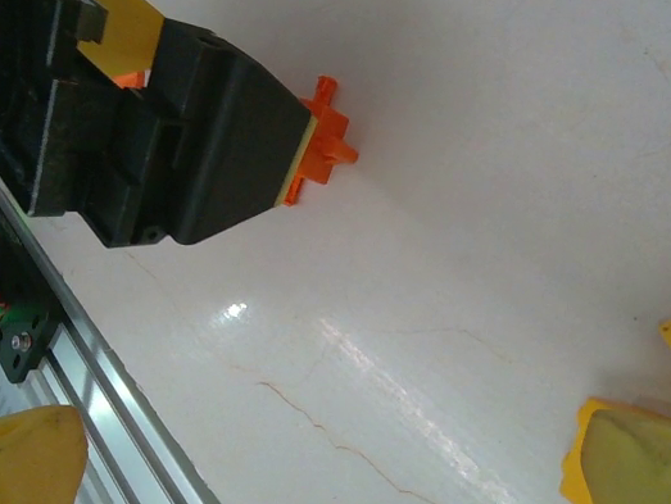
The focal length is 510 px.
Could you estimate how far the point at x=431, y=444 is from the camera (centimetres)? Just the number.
19.0
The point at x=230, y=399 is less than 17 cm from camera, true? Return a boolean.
False
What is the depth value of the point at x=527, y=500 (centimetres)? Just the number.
17.0
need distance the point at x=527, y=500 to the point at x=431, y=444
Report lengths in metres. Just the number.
0.037
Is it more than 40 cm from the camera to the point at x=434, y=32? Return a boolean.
False
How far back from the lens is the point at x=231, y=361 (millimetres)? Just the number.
248
